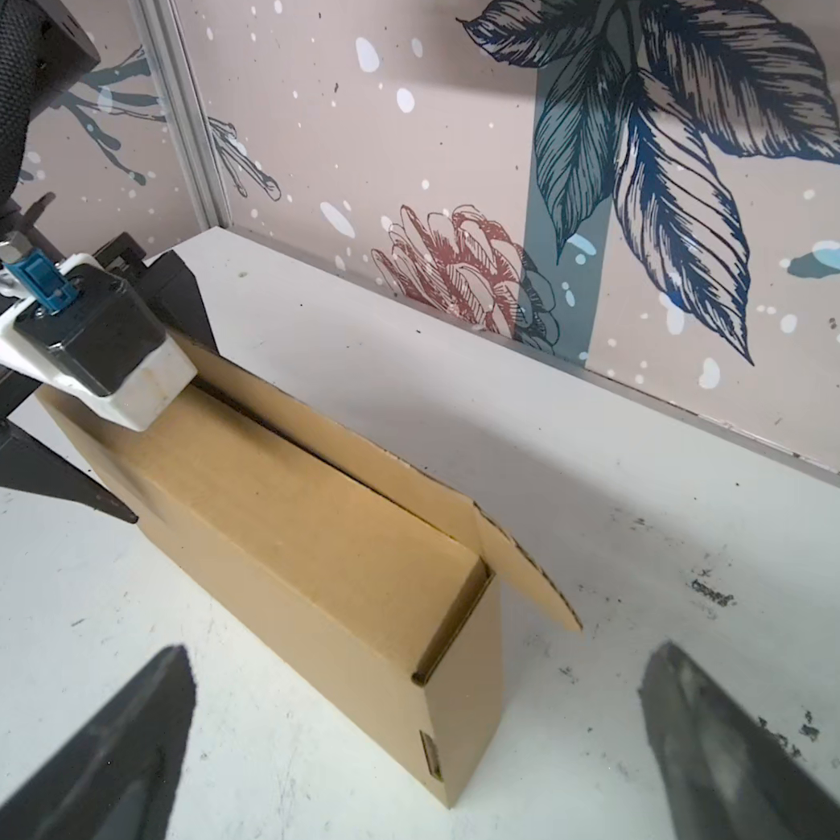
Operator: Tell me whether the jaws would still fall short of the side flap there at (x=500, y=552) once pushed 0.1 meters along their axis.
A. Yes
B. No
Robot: B.
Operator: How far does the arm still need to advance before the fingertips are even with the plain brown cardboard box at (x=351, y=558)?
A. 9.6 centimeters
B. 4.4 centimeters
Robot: A.
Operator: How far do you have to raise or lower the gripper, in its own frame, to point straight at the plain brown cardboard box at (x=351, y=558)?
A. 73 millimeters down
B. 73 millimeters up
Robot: A.
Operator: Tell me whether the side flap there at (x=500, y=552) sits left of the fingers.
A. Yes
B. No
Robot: B.
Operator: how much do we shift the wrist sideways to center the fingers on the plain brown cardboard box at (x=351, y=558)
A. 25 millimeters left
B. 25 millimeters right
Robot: A.
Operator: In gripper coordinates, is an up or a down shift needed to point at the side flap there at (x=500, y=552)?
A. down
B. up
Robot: A.
